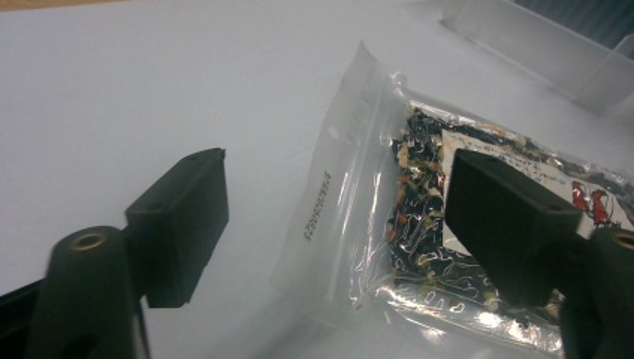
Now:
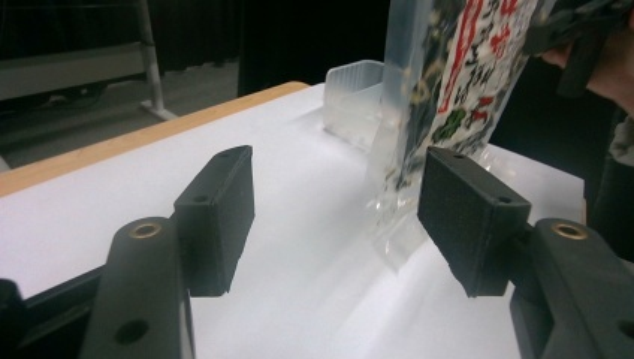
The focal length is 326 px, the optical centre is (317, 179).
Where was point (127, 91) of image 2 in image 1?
out of view
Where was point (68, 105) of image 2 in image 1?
out of view
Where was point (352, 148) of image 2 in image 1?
[477, 50]
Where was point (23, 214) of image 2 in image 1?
[72, 32]
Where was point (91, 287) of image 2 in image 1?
on the gripper
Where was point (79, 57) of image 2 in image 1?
out of view
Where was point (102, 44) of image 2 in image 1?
out of view
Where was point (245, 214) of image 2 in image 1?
on the gripper
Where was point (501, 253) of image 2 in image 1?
on the gripper
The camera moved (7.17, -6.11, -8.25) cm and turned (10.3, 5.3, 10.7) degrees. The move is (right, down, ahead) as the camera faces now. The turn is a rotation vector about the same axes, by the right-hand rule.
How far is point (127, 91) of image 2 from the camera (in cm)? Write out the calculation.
In image 1: out of view, so can't triangulate
Depth ≈ 200.9 cm
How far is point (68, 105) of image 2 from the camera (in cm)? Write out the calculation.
In image 1: out of view, so can't triangulate
Depth ≈ 176.8 cm
